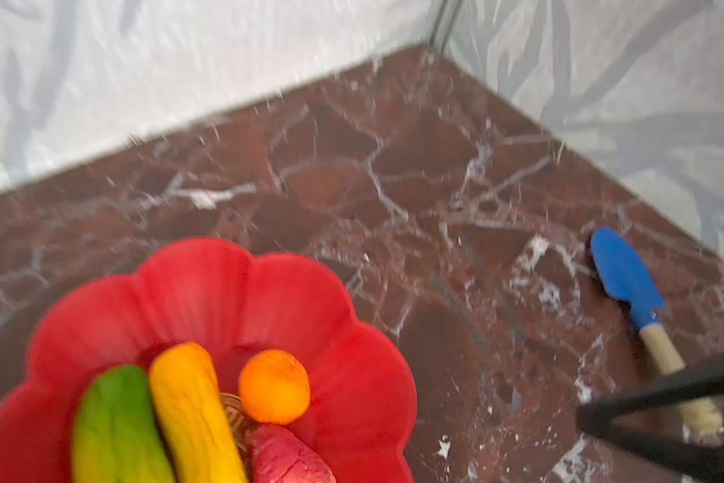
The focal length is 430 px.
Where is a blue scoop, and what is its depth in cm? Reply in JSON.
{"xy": [623, 272], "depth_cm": 42.4}
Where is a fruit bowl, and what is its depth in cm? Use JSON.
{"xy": [210, 295], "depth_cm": 32.9}
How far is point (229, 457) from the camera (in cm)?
25.1
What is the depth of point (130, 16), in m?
0.40
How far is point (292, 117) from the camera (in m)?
0.50
